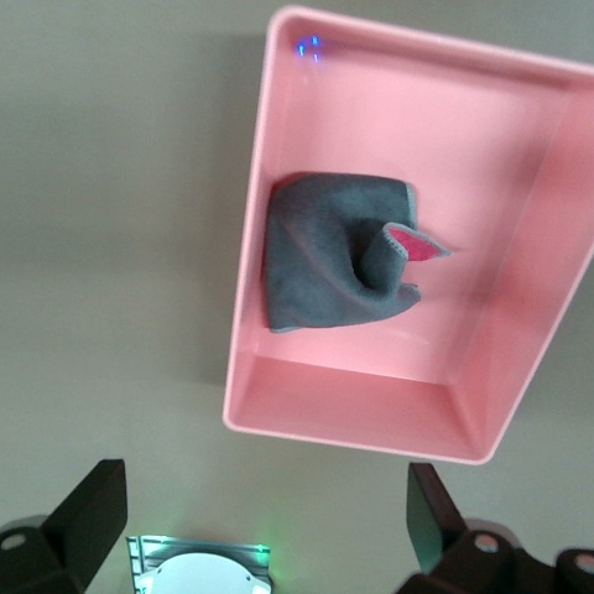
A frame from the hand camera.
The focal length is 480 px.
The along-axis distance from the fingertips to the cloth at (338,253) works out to 24 centimeters.
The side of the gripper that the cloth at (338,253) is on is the right.
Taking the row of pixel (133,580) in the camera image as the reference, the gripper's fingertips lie above it.
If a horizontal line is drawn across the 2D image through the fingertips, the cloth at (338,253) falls above it.
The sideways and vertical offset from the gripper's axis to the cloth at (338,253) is 4 centimeters to the right and 7 centimeters up.
